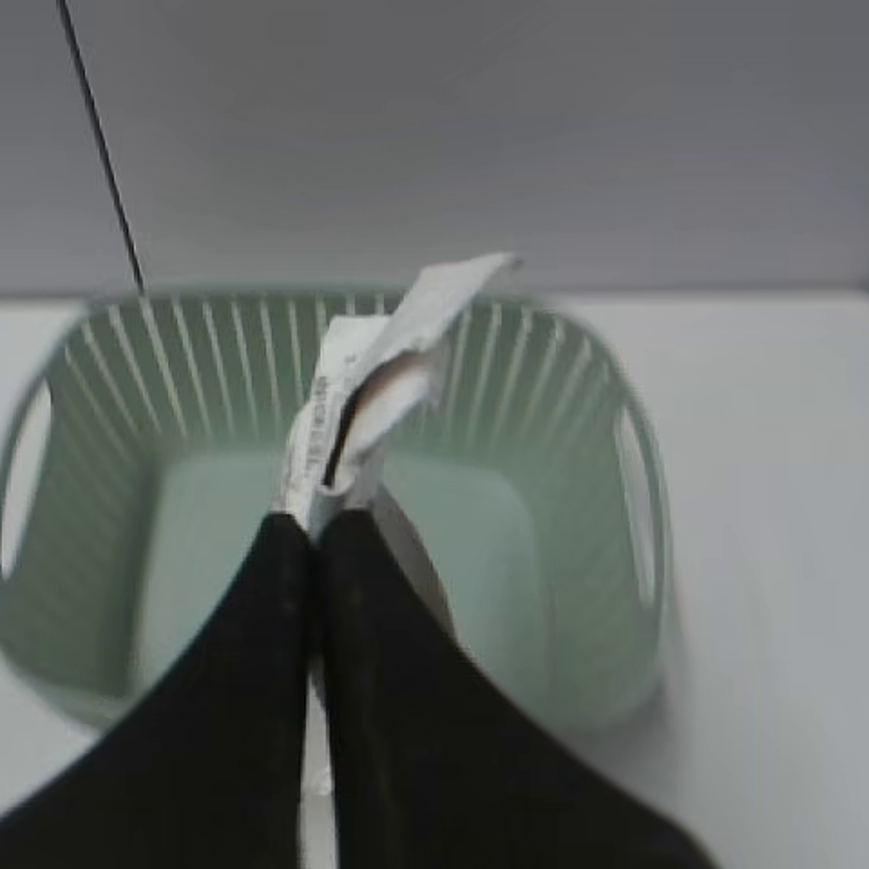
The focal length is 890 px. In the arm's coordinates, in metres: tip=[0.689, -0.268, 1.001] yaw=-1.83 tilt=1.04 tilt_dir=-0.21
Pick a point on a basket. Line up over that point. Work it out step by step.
Basket: at (75, 614)
Spot straight below the gripper: (364, 846)
Gap right in the image: about -0.093 m
Gap up in the image: about 0.066 m
Image right, in the arm's axes = (cos(yaw), sin(yaw)) = (cos(-1.83), sin(-1.83)) = (-0.256, -0.967)
Image up, in the arm's axes = (-sin(yaw), cos(yaw)) = (0.967, -0.256)
Move = gap right * image right + gap up * image up = -0.093 * (-0.256, -0.967) + 0.066 * (0.967, -0.256) = (0.088, 0.073) m
New position = tip + move = (0.689, -0.268) + (0.088, 0.073) = (0.777, -0.195) m
Distance to move = sqrt(0.088^2 + 0.073^2) = 0.114 m
Already lined up (within 0.02 m)? 0.114 >= 0.02, so no
